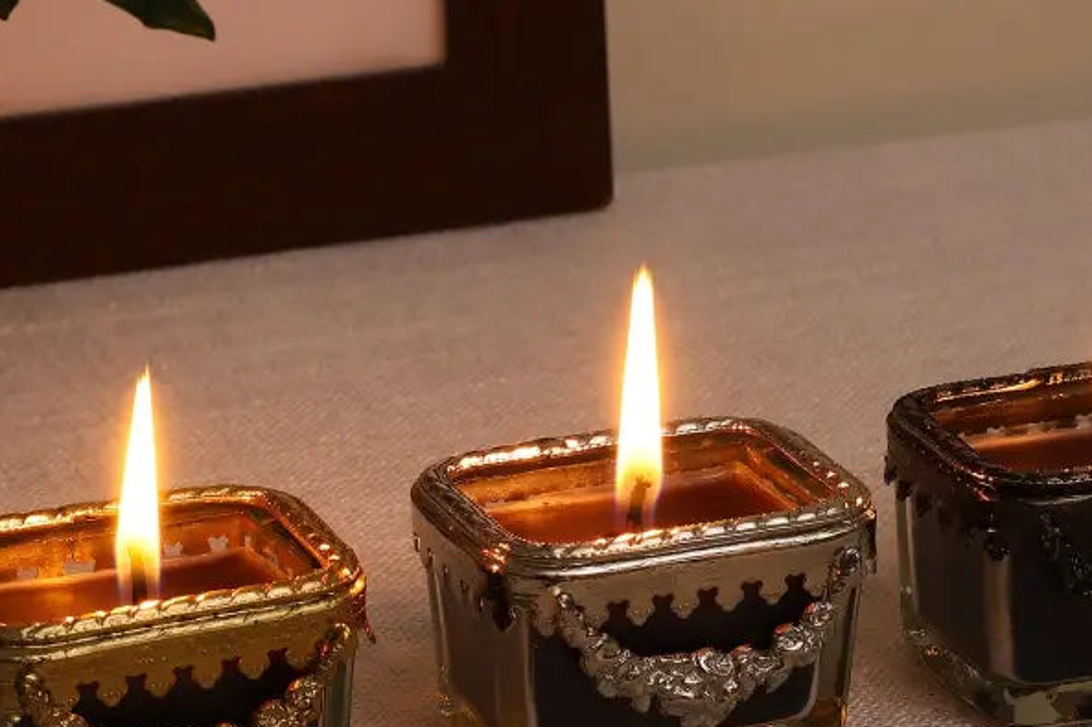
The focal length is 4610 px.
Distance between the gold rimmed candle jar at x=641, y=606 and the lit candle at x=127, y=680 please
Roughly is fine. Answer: 8 cm or so.
